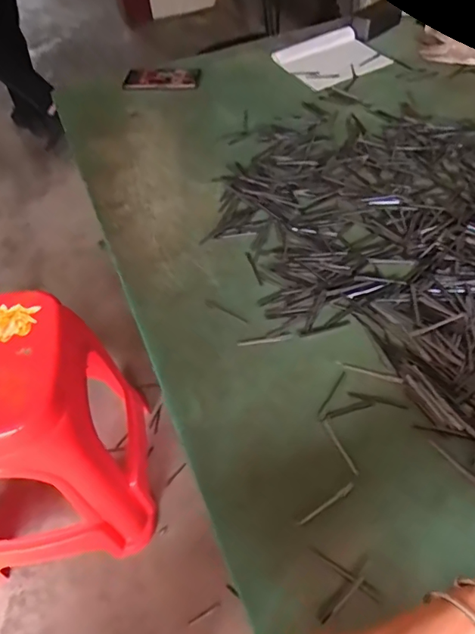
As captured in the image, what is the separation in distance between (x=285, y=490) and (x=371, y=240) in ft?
1.249

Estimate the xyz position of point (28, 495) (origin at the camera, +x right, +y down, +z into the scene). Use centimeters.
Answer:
(-46.1, 39.4, 110.6)

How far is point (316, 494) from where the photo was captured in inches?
19.24

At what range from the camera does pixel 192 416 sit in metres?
0.546

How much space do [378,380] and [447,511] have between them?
14.6cm

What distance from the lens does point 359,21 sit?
1.085 metres

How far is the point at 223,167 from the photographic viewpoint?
82.1 cm

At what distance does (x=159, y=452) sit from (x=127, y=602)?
307mm

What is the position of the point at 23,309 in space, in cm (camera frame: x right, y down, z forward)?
(-35.0, -1.2, 81.8)

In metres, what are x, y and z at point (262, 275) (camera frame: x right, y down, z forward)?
(0.034, -0.057, 0.678)

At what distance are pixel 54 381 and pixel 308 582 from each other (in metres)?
0.458

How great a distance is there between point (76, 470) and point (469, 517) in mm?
619

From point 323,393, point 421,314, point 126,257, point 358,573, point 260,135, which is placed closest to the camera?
point 358,573

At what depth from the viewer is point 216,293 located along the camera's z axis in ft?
2.178

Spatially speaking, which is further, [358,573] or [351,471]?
[351,471]

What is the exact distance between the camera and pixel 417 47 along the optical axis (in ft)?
3.403

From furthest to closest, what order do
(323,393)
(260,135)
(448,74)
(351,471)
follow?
1. (448,74)
2. (260,135)
3. (323,393)
4. (351,471)

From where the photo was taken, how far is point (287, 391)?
561mm

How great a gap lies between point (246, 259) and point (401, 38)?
0.720 m

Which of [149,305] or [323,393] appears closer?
[323,393]

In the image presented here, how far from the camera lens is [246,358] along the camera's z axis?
1.936ft

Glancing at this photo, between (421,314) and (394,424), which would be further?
(421,314)

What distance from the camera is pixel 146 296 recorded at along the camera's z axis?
649 millimetres
